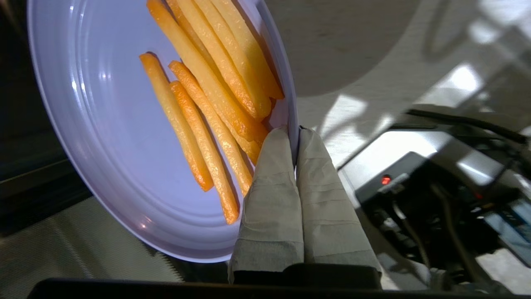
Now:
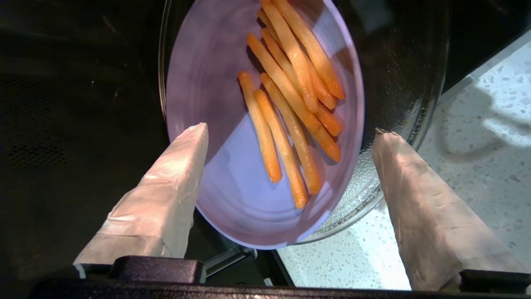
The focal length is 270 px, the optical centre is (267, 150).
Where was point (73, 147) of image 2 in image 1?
out of view
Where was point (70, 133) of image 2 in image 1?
out of view
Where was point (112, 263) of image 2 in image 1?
on the gripper
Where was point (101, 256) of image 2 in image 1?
on the gripper
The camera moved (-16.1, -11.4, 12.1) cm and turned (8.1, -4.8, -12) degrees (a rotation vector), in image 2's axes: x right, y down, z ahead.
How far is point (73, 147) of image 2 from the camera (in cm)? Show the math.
Match in image 1: out of view, so can't triangulate
Depth ≈ 27.5 cm
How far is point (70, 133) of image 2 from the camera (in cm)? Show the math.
Match in image 1: out of view, so can't triangulate
Depth ≈ 28.0 cm
